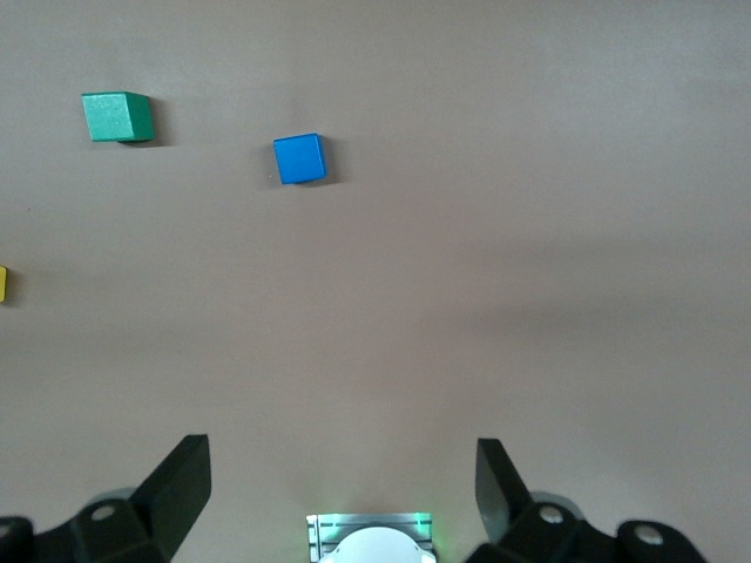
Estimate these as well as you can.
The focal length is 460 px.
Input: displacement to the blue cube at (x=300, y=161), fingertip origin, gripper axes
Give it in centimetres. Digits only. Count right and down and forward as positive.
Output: -7.3, -15.6, +36.6
